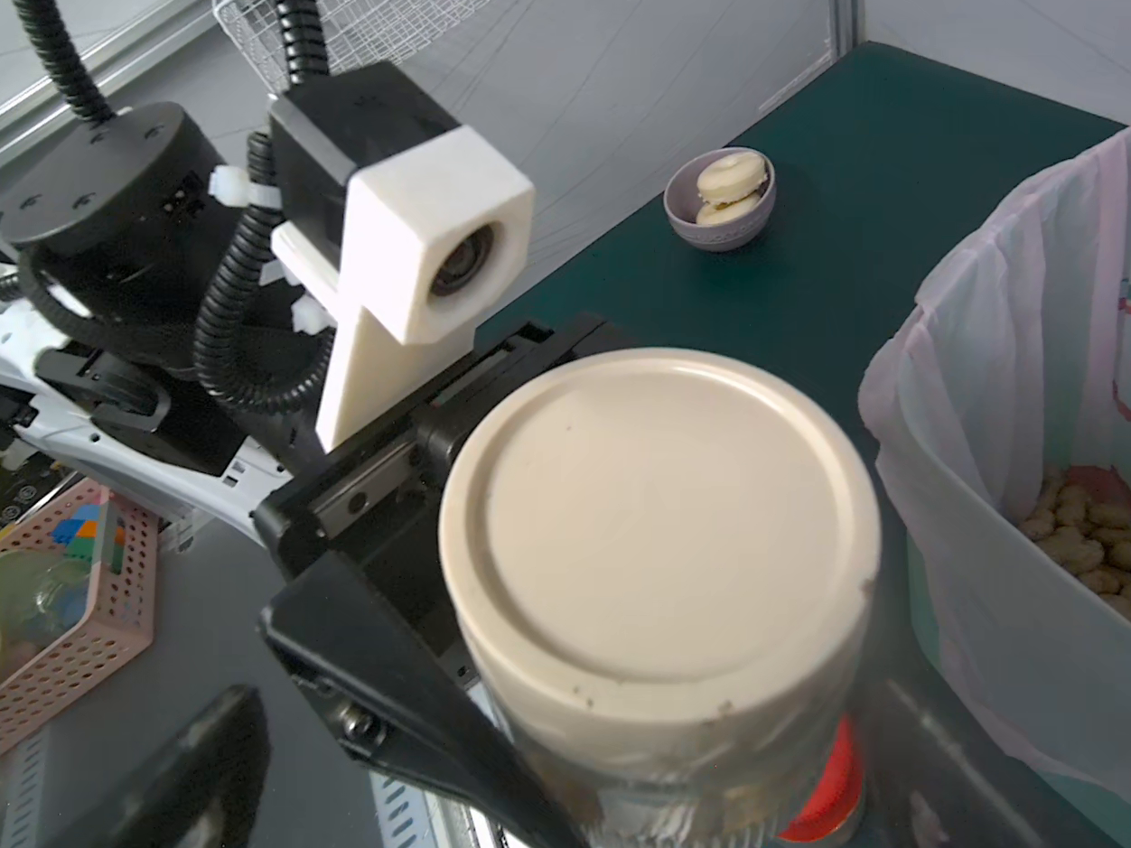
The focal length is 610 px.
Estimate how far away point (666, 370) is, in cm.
12.4
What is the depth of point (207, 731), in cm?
8.1
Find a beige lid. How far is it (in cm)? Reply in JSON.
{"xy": [659, 517], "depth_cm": 10.7}
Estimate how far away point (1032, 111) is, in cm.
64.1
